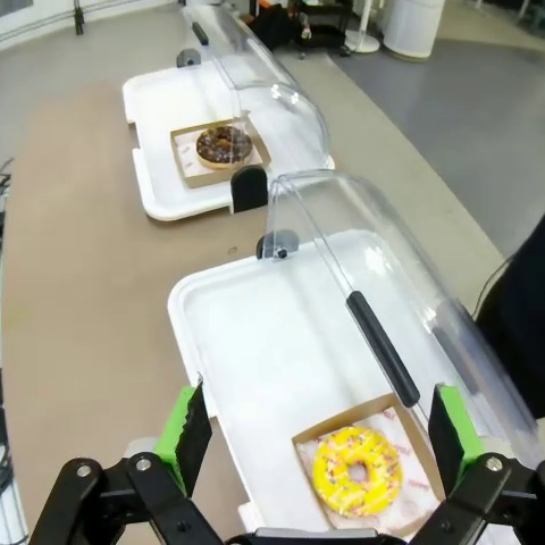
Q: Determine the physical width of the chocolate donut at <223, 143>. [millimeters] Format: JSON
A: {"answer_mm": 92}
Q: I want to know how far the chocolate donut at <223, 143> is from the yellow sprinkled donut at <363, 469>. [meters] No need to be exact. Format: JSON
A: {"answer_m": 0.52}
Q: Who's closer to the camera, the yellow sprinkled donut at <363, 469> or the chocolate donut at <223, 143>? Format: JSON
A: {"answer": "yellow sprinkled donut"}
